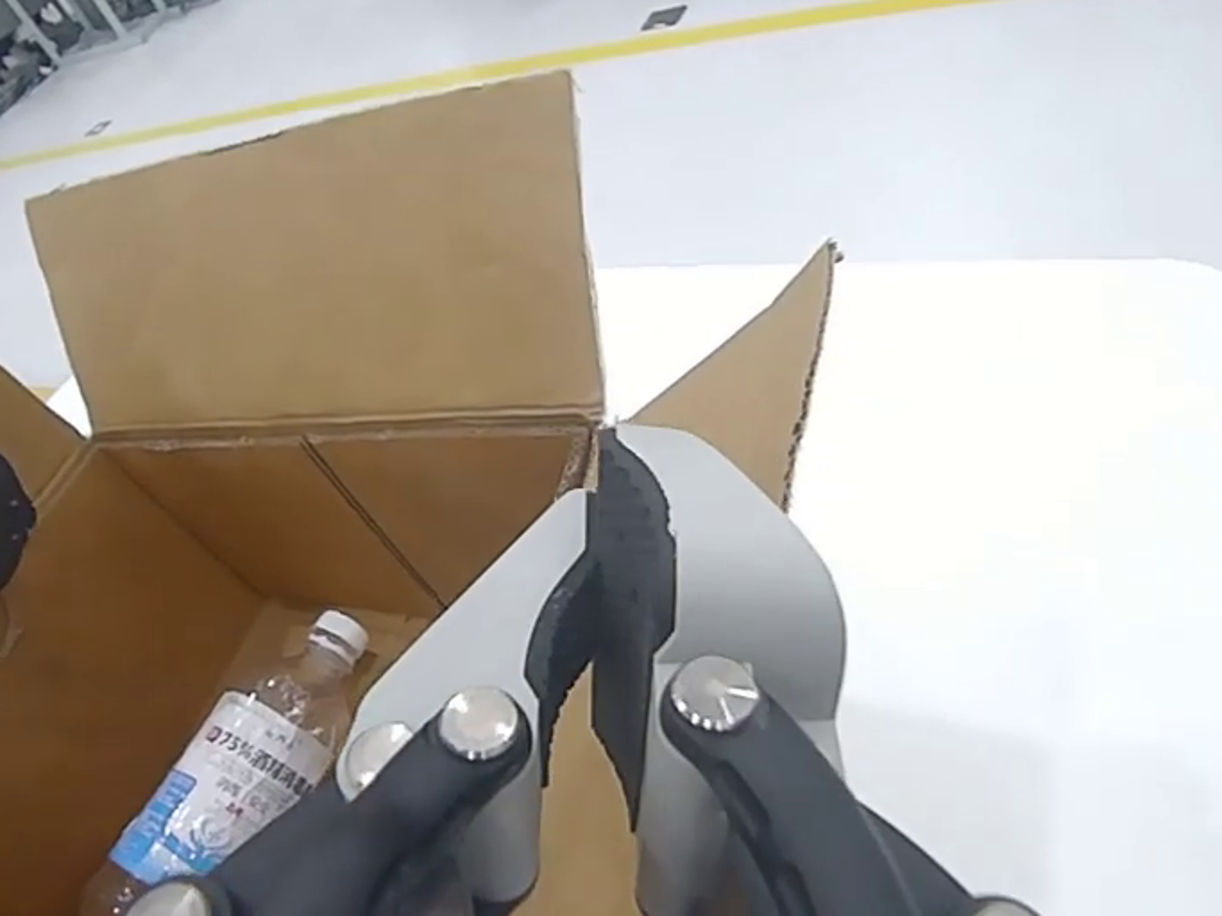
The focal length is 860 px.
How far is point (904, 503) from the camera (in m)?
0.439
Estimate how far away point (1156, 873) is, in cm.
30.2
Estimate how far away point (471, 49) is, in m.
2.729
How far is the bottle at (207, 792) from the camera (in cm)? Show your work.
Real span ~ 17.6 cm
Edge pixels: (82, 896), (352, 672)
Span in the image = sqrt((352 - 82)**2 + (896 - 672)**2) = 351 px
Distance = focal length * real span / span in the image = 860 * 17.6 / 351 = 43.1 cm
